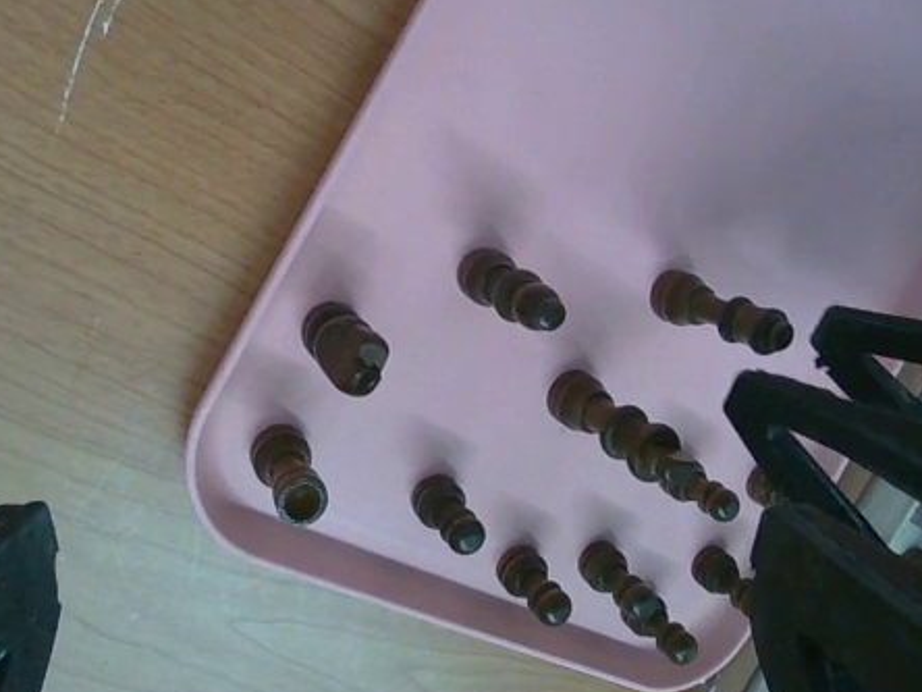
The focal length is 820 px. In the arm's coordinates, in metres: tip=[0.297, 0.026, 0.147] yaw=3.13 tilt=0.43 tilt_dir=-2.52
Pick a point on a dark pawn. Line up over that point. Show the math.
Dark pawn: pixel (493, 279)
Where the gripper would land: (232, 303)
Offset right in the picture: about 0.068 m
Offset up in the picture: about 0.006 m
Picture right, in the arm's axes = (cos(yaw), sin(yaw)) = (cos(3.13), sin(3.13)) = (-1.000, 0.012)
Picture up, in the arm's axes = (-sin(yaw), cos(yaw)) = (-0.012, -1.000)
Move = offset right * picture right + offset up * picture up = 0.068 * (-1.000, 0.012) + 0.006 * (-0.012, -1.000) = (-0.068, -0.005) m
New position = tip + move = (0.297, 0.026) + (-0.068, -0.005) = (0.229, 0.021) m
Length of the move = sqrt((-0.068)^2 + (-0.005)^2) = 0.068 m
Already lined up (within 0.02 m)? 0.068 >= 0.02, so no
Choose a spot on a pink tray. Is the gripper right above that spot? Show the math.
Pink tray: pixel (742, 28)
Where the gripper would land: (232, 303)
Offset right in the picture: about 0.161 m
Offset up in the picture: about 0.077 m
Picture right, in the arm's axes = (cos(yaw), sin(yaw)) = (cos(3.13), sin(3.13)) = (-1.000, 0.012)
Picture up, in the arm's axes = (-sin(yaw), cos(yaw)) = (-0.012, -1.000)
Move = offset right * picture right + offset up * picture up = 0.161 * (-1.000, 0.012) + 0.077 * (-0.012, -1.000) = (-0.162, -0.075) m
New position = tip + move = (0.297, 0.026) + (-0.162, -0.075) = (0.135, -0.049) m
Length of the move = sqrt((-0.162)^2 + (-0.075)^2) = 0.179 m
Lined up (within 0.02 m)? 0.179 >= 0.02, so no
